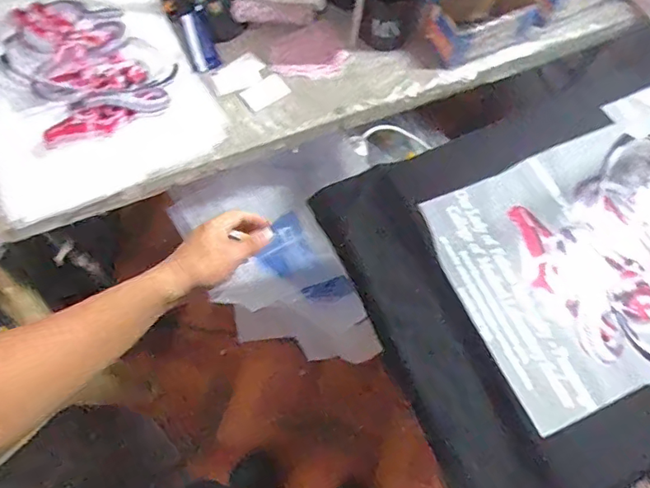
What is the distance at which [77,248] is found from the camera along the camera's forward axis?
102.1cm

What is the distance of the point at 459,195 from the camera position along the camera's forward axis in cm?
60.8

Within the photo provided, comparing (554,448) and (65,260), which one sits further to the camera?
(65,260)

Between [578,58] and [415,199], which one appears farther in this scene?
[578,58]

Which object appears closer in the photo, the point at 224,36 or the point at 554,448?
the point at 554,448

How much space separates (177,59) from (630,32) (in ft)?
2.805

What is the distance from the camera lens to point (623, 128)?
25.29 inches

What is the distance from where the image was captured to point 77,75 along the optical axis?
903mm

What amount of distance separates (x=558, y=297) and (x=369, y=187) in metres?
0.258

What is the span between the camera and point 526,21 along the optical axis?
2.817 ft

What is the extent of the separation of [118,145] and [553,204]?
2.246 feet

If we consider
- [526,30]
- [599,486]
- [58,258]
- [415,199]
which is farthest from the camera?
[58,258]

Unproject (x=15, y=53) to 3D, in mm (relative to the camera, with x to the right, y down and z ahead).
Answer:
(-531, -329, 897)

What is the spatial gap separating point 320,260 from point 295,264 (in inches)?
2.24

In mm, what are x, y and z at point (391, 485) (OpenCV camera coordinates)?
(189, 678, 1409)

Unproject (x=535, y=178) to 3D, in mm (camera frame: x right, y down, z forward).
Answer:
(262, -82, 612)

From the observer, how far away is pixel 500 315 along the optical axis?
0.547m

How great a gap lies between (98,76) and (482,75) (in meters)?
0.675

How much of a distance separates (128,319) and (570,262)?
19.27 inches

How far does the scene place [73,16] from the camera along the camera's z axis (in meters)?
0.980

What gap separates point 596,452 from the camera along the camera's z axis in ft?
1.616

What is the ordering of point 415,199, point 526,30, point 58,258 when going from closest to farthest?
1. point 415,199
2. point 526,30
3. point 58,258

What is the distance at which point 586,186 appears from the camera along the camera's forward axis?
614 mm
